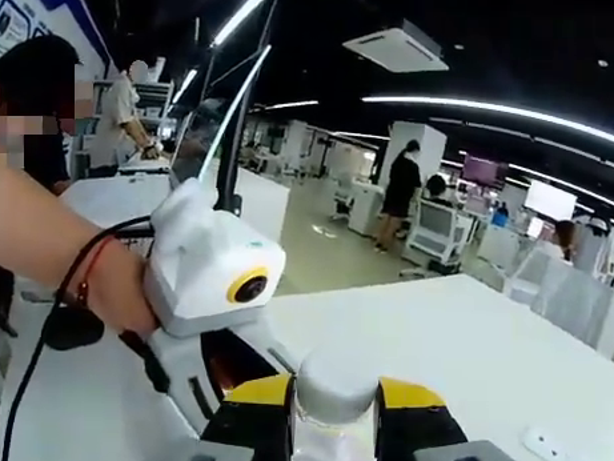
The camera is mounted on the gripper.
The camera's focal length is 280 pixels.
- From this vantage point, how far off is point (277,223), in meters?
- 1.94 m from the camera.
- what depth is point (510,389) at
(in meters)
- Roughly 0.31 m.
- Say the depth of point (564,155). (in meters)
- 3.47 m or so.
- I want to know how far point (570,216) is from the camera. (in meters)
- Its depth is about 1.99 m.
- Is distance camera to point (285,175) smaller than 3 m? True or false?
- false
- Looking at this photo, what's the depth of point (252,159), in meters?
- Approximately 5.14 m.
